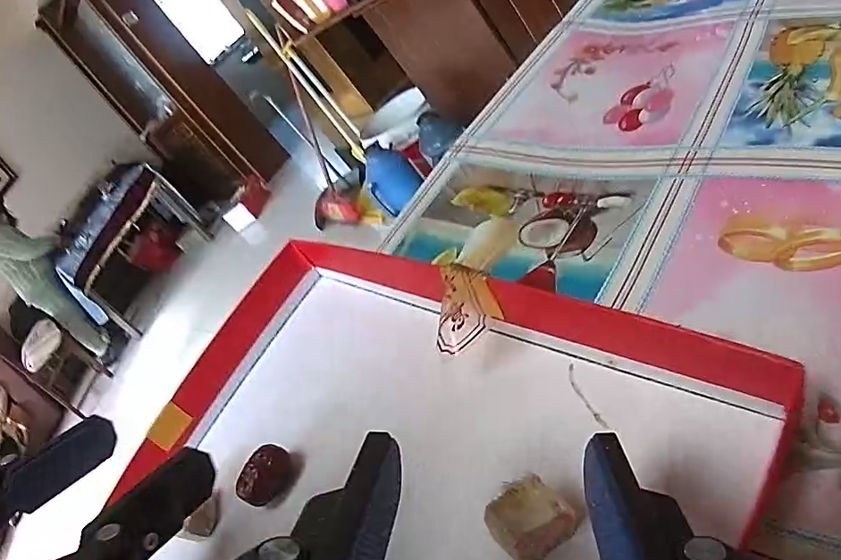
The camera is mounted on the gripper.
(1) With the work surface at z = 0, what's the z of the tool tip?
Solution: 1.8 inches
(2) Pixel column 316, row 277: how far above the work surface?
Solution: 0.7 inches
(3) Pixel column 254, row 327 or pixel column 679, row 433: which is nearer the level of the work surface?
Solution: pixel column 679, row 433
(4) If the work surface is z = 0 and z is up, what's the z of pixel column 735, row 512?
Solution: 0.0 inches
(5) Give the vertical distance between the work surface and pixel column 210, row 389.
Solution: 1.1 inches
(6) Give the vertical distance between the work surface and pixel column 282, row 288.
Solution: 1.1 inches
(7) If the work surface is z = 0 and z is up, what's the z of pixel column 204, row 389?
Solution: 1.2 inches
